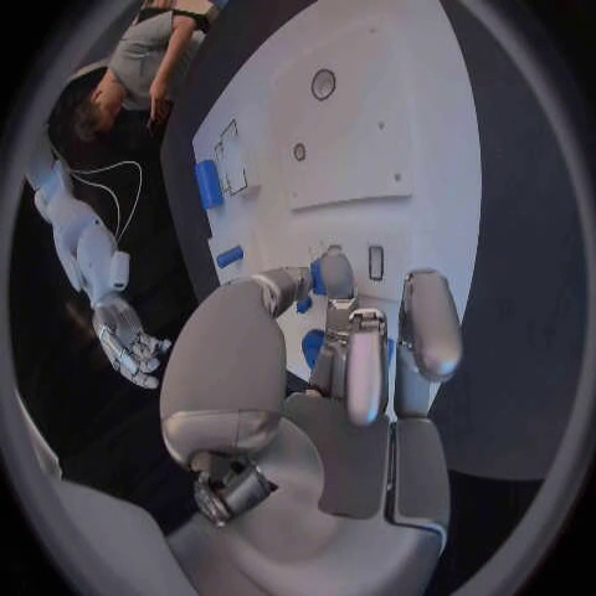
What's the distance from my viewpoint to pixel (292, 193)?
Somewhere near 14.3 cm.

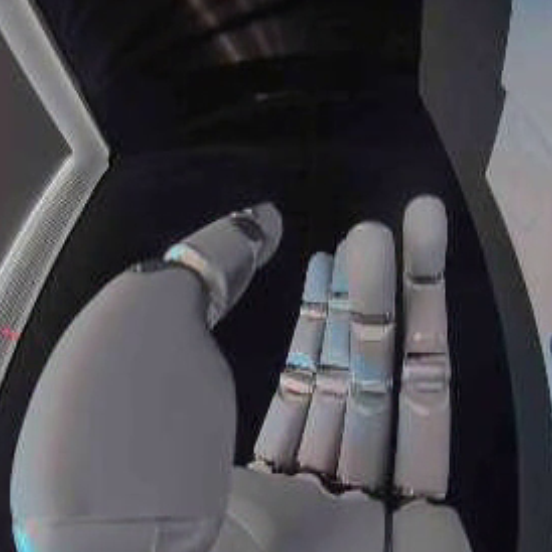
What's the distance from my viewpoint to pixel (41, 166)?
Somewhere near 106.4 cm.

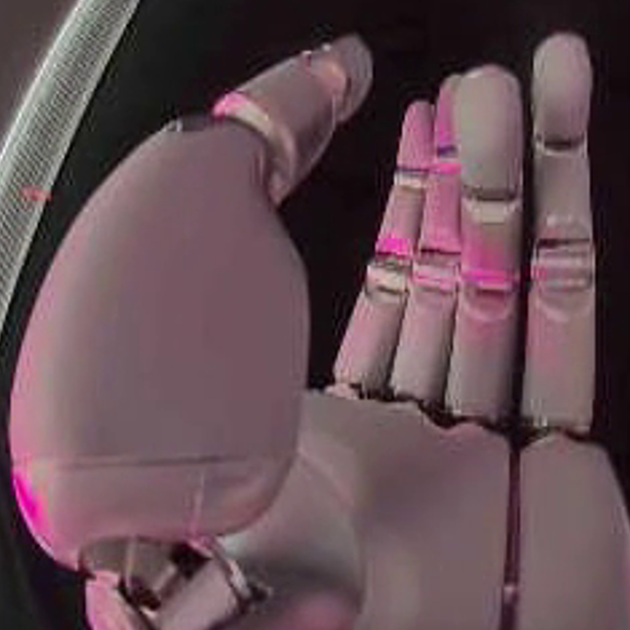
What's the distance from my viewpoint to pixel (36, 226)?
Somewhere near 108.5 cm.

